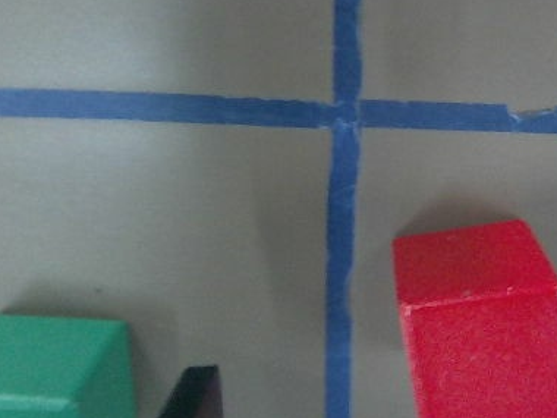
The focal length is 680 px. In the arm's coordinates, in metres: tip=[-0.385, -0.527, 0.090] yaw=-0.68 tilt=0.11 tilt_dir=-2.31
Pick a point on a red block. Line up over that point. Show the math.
Red block: pixel (478, 289)
Going straight down, the gripper lands at: (411, 279)
Offset right in the picture ≈ 0.020 m
Offset up in the picture ≈ -0.001 m
Picture right, in the arm's axes = (cos(yaw), sin(yaw)) = (cos(-0.68), sin(-0.68)) = (0.778, -0.629)
Picture up, in the arm's axes = (-sin(yaw), cos(yaw)) = (0.629, 0.778)
Move = offset right × picture right + offset up × picture up = 0.020 × (0.778, -0.629) + (-0.001) × (0.629, 0.778) = (0.015, -0.013) m
Target = tip + move = (-0.385, -0.527) + (0.015, -0.013) = (-0.370, -0.540) m
Length of the move = √(0.015² + (-0.013)²) = 0.01985 m
Lined up before moving (within 0.02 m)? 0.01985 < 0.02, so yes
